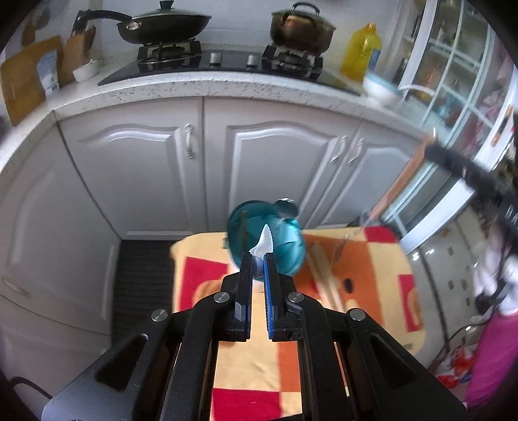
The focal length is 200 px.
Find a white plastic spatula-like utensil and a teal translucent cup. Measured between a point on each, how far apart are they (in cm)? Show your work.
White plastic spatula-like utensil: pixel (264, 243), depth: about 14.0 cm
Teal translucent cup: pixel (285, 249), depth: about 31.6 cm
Gap in the image plane: about 5.7 cm
Depth gap = 31.6 - 14.0 = 17.6 cm
Distance = sqrt(gap in the image plane^2 + depth gap^2) = sqrt(5.7^2 + 17.6^2) = 18.5 cm
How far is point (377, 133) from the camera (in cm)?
52.3
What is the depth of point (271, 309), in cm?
7.4
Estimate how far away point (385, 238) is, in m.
0.480
